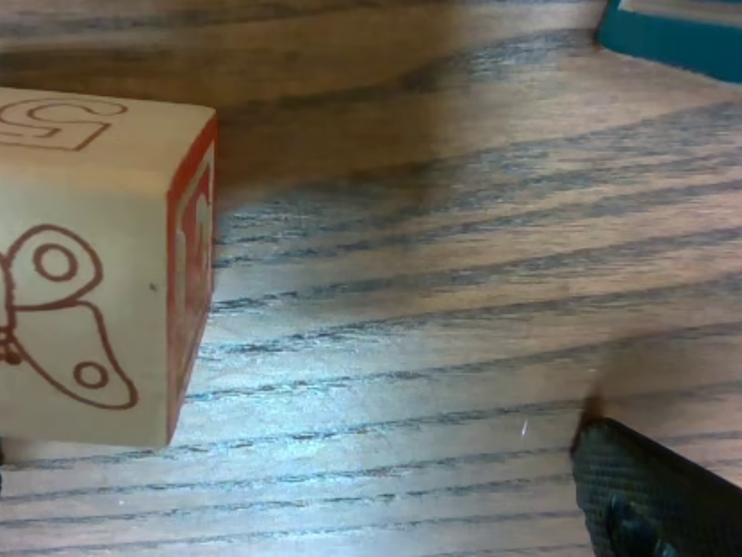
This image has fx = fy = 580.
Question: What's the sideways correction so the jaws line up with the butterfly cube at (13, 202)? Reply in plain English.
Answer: It comes to 23 mm to the left.

